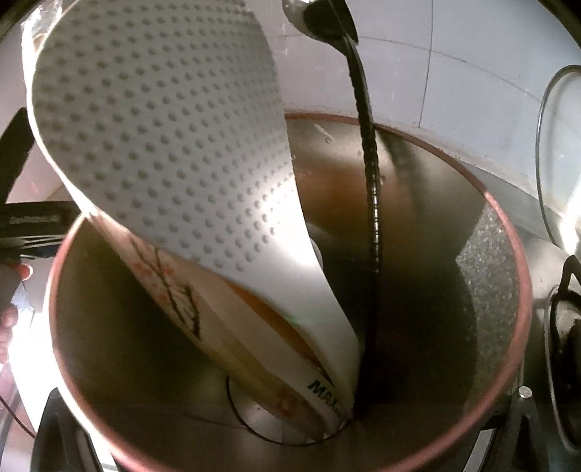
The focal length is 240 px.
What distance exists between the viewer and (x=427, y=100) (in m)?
0.257

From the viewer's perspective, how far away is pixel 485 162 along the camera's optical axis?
0.253 metres

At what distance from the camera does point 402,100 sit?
27.7 centimetres

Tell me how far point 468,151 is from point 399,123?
0.353ft

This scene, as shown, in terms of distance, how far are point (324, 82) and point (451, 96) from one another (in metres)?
0.186

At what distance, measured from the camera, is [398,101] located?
0.283m

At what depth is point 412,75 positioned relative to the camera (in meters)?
0.246

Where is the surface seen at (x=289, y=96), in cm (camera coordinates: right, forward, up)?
(-0.1, 35.9, 23.3)

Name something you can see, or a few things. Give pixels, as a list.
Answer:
- dark-handled metal spoon [371, 206]
- red-rimmed metal cup [516, 300]

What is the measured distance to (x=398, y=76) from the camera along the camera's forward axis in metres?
0.258

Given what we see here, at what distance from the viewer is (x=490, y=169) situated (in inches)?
9.83

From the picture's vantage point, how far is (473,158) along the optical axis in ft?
0.858

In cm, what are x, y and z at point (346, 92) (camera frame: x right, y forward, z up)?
(8.2, 31.1, 21.6)
